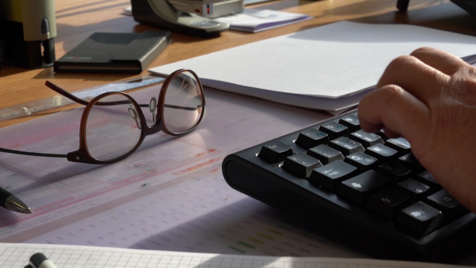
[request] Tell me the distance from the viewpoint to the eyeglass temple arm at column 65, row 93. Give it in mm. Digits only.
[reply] 717
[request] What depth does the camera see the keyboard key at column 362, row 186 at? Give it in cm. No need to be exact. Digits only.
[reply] 49
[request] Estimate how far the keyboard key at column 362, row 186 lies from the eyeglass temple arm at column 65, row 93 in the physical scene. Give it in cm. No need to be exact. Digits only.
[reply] 31
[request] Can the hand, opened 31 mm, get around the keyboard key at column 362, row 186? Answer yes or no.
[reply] Yes
